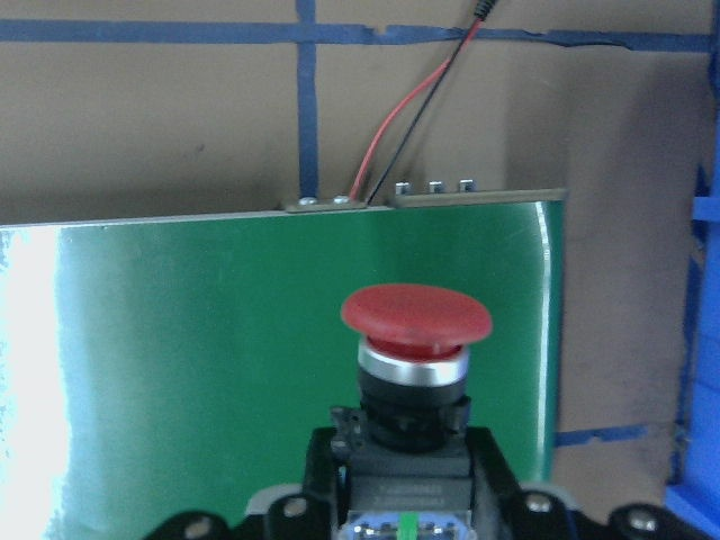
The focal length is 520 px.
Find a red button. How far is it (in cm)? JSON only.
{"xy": [419, 323], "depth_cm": 13.7}
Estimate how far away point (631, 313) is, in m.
0.326
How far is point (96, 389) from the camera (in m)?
0.216
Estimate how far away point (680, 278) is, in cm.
32.7
